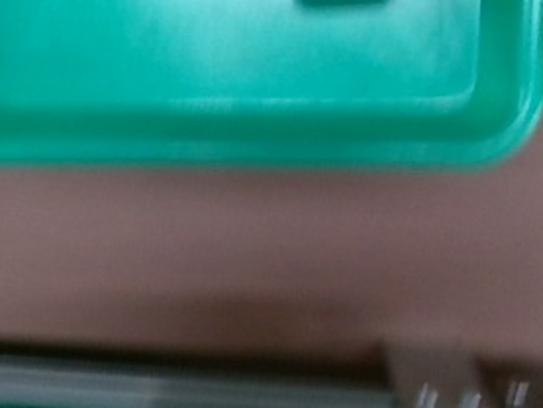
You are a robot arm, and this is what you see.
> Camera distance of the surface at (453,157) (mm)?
286 mm.
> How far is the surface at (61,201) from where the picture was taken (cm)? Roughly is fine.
33 cm.
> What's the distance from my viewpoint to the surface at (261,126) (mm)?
299 mm.
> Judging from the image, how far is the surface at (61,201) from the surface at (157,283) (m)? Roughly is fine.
0.05 m.
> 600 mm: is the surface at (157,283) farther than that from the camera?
No.
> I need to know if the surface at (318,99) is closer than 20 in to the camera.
Yes.
